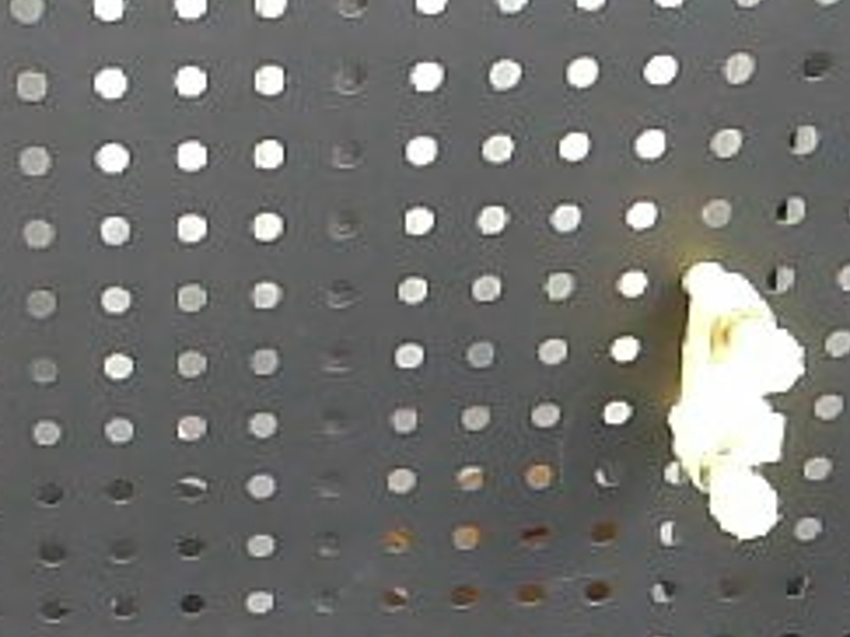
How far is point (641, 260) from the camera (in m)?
0.365
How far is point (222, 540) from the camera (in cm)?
39.1
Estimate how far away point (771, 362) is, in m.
0.335
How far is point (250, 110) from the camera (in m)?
0.346
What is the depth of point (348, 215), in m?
0.359
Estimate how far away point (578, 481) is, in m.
0.389
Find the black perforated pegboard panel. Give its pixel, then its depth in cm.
(253, 71), 34.2 cm
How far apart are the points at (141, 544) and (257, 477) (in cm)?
3.1
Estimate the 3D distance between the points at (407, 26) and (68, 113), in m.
0.069
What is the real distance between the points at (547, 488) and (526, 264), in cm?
5.6
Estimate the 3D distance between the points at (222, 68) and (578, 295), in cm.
9.2
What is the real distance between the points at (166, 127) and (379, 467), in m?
0.093
